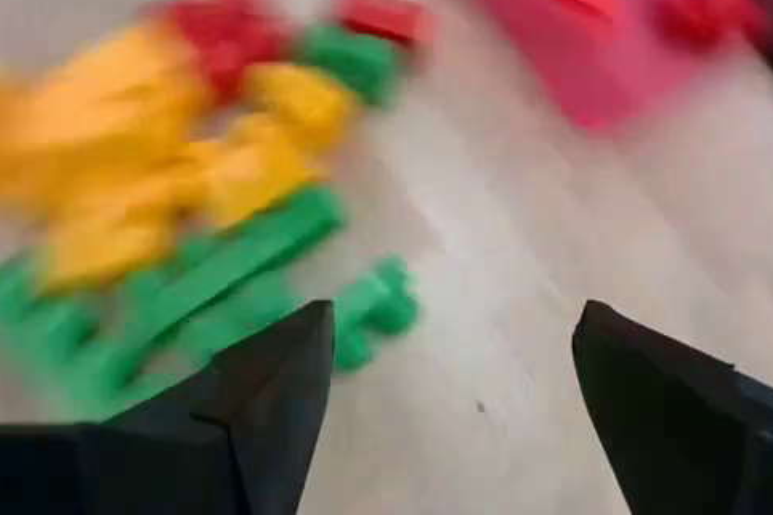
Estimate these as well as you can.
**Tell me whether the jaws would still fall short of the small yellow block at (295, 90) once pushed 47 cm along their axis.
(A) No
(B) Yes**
(A)

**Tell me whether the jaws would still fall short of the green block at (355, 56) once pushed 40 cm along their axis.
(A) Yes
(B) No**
(B)

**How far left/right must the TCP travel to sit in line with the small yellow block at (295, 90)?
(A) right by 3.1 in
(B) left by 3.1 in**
(B)

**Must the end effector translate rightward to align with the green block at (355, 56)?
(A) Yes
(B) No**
(B)

